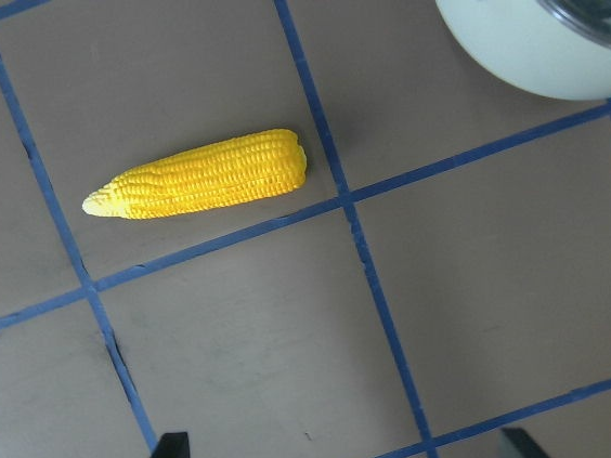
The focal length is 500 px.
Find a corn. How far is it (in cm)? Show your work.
Location: (261, 165)
Edges: (82, 207), (305, 155)
Size in pixels = sqrt((305 - 82)^2 + (207 - 155)^2) = 229 px
Physical size ≈ 18.5 cm
Distance from the camera = focal length * physical size / size in pixels = 500 * 18.5 / 229 = 40.4 cm
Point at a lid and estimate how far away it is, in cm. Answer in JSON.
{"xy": [601, 27], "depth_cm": 29.4}
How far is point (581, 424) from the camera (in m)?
0.46
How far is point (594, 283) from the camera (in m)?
0.44
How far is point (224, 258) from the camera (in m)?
0.44
